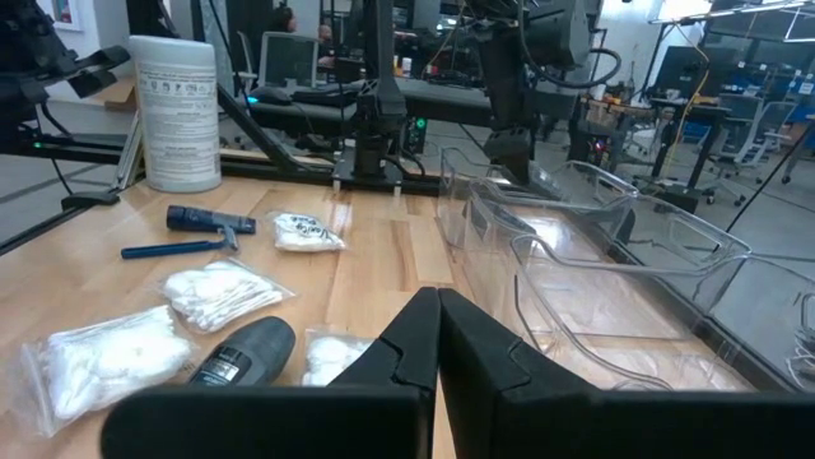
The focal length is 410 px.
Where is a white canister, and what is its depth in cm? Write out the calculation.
Position in the image: (176, 75)
Endpoints: (172, 40), (179, 192)
Size in pixels = √((179 − 172)² + (192 − 40)²) = 152 px
Actual size ≈ 20.9 cm
Distance = focal length × actual size ÷ size in pixels = 410 × 20.9 ÷ 152 = 56.4 cm
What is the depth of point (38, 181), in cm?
280.9
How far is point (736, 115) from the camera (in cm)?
427.6
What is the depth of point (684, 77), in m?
4.252
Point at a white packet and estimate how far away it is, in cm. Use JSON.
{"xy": [213, 293], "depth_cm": 36.2}
